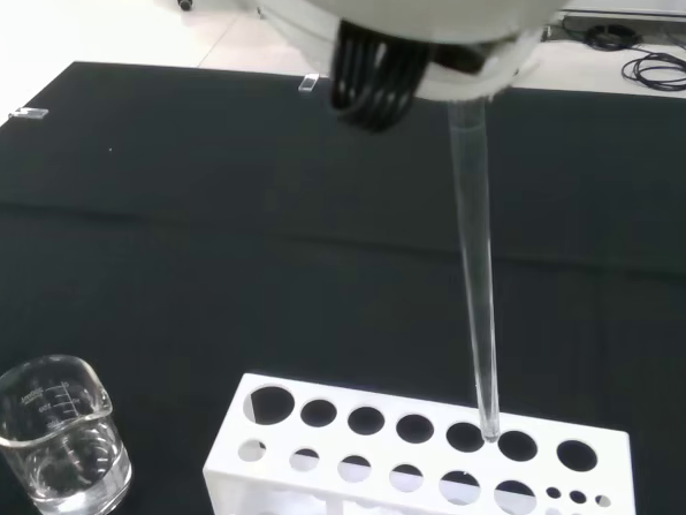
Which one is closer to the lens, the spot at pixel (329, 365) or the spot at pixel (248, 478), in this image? It's the spot at pixel (248, 478).
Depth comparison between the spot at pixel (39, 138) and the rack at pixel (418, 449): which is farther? My answer is the spot at pixel (39, 138).
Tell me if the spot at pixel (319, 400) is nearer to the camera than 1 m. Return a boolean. true
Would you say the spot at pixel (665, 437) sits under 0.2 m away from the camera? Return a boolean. false
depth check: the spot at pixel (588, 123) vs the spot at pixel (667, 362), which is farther The farther one is the spot at pixel (588, 123).
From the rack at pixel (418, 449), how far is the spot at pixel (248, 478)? ~0.096 m
